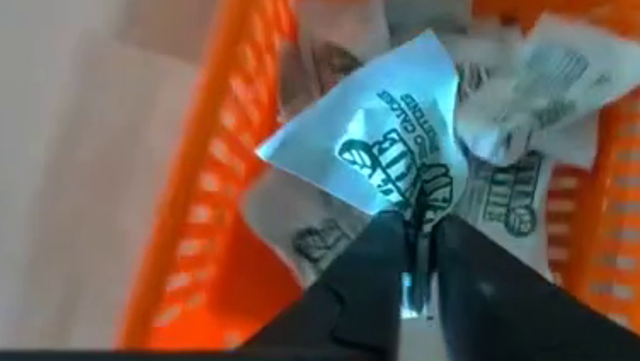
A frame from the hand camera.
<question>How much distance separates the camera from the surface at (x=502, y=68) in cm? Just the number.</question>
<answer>14.2</answer>
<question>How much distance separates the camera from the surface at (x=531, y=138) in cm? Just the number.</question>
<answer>13.4</answer>
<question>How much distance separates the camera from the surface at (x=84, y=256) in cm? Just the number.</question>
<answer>15.7</answer>
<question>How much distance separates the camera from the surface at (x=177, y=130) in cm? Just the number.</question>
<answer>16.3</answer>
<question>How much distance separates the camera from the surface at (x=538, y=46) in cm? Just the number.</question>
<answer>13.9</answer>
